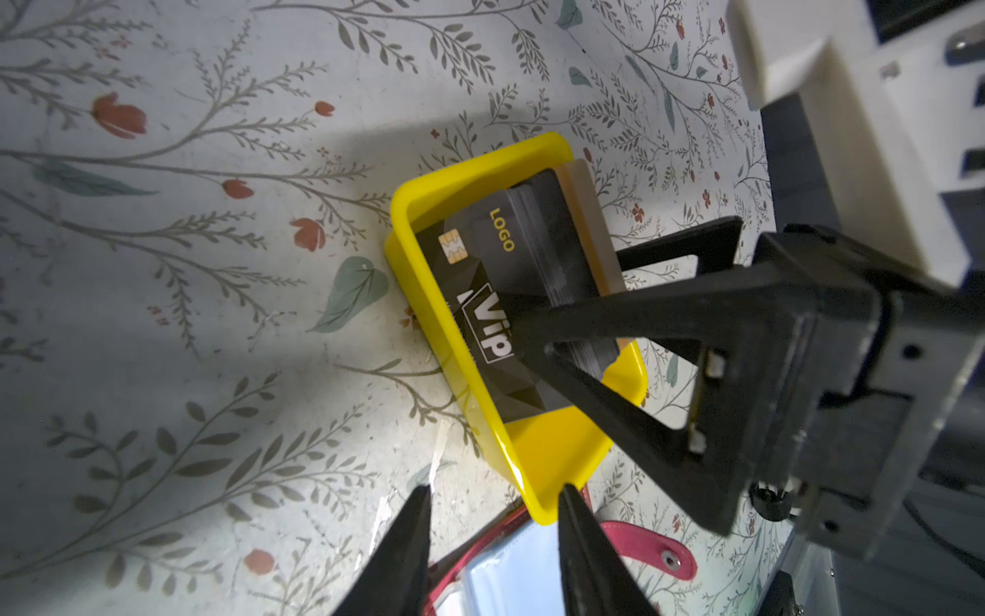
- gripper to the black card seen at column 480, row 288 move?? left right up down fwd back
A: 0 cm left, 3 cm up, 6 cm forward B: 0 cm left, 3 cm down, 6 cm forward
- A: 0 cm left, 3 cm up, 6 cm forward
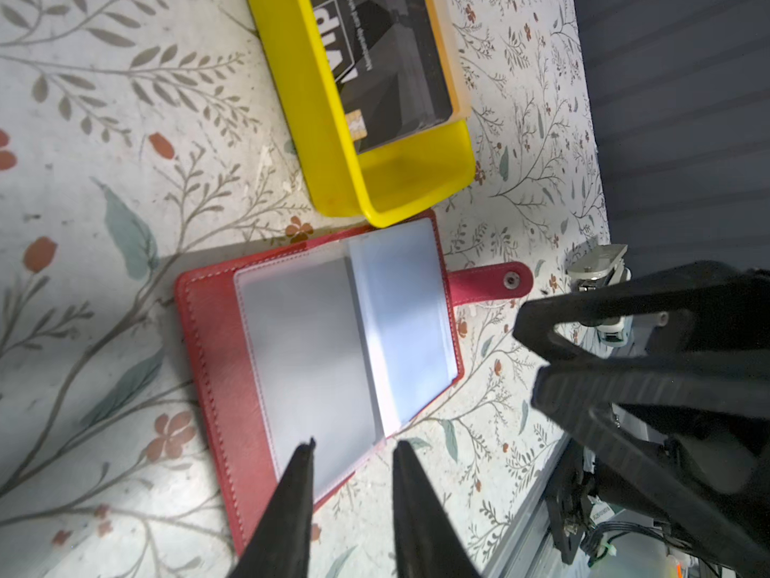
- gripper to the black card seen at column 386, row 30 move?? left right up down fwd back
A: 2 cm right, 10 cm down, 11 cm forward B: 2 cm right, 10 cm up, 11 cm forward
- B: 2 cm right, 10 cm up, 11 cm forward
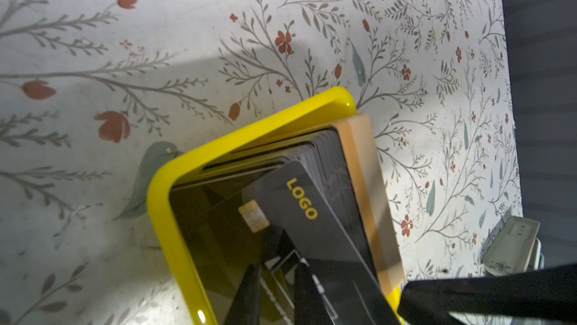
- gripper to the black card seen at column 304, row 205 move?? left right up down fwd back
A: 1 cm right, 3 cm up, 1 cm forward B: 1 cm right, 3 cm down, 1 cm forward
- A: 1 cm right, 3 cm up, 1 cm forward
